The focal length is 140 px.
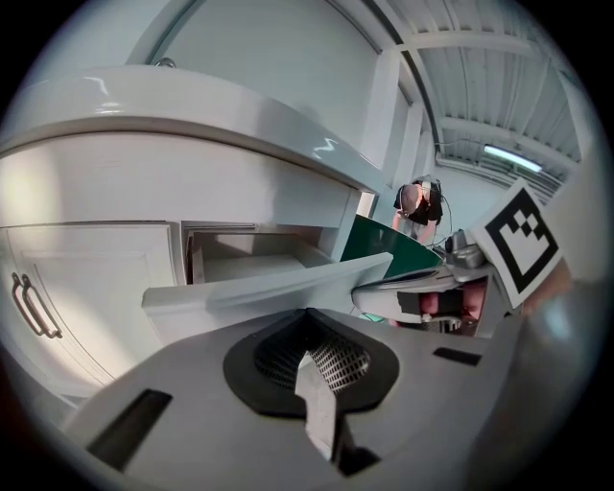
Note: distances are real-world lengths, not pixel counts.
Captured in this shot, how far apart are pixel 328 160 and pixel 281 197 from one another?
79 millimetres

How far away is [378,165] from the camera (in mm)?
1147

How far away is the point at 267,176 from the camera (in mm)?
167

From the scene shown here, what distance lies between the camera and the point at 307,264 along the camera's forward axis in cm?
34.9

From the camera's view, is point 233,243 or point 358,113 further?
point 358,113

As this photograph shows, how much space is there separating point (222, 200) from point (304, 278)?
0.12 metres

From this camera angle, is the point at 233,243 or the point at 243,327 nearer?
the point at 243,327

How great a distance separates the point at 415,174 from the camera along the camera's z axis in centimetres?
210.2

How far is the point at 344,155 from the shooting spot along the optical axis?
0.597 ft

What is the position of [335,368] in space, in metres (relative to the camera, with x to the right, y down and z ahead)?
(0.019, 0.082, 0.076)

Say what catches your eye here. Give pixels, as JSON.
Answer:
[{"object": "ceiling strip light", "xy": [508, 156]}]

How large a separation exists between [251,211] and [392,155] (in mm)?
2102

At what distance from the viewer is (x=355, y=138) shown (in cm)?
103.9

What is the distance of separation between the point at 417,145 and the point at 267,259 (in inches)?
98.42

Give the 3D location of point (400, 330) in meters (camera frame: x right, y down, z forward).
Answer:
(0.057, 0.053, 0.071)

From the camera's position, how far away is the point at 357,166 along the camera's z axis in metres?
0.21

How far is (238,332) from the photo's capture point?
0.07m

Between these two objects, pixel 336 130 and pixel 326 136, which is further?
pixel 336 130
